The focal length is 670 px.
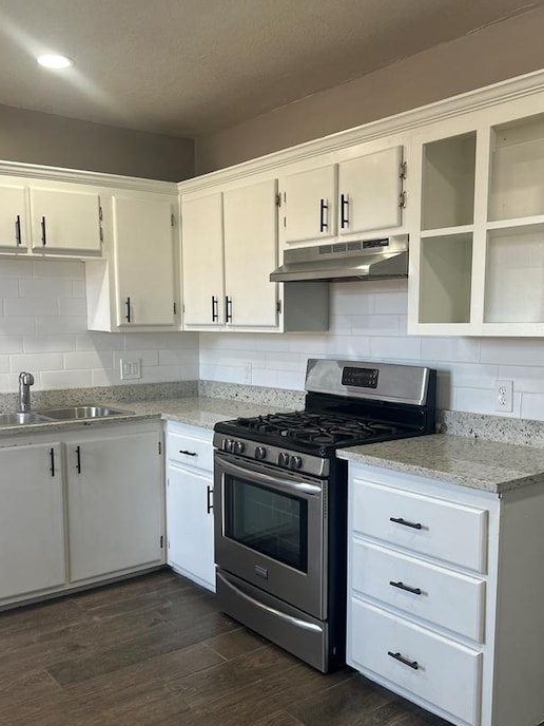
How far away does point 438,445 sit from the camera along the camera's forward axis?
2.66 m

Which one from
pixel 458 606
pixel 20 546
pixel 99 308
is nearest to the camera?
pixel 458 606

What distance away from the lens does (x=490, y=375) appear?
9.06 ft

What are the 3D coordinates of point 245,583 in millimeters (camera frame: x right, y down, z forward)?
(-121, 991, 2993)

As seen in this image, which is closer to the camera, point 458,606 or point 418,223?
point 458,606

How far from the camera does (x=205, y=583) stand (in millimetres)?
3394

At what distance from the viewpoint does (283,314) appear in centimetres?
336

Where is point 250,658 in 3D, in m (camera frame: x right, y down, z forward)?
(-0.09, 1.23, 2.74)

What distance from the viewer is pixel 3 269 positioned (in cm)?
369

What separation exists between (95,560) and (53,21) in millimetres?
2474

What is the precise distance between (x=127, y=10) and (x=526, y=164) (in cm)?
160

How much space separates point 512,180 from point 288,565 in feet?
5.66

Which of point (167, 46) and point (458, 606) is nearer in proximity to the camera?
point (458, 606)

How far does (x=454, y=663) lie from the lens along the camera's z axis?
2.20 metres

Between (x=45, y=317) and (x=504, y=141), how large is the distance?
2.58m

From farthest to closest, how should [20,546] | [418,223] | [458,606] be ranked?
[20,546], [418,223], [458,606]

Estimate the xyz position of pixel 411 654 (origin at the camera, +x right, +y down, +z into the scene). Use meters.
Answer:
(0.49, 1.03, 2.35)

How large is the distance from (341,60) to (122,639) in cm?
276

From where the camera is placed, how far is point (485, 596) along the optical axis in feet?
6.95

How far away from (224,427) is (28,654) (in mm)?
1273

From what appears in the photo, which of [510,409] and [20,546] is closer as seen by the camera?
[510,409]

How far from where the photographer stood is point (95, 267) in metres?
3.89

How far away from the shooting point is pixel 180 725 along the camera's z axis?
2289 mm
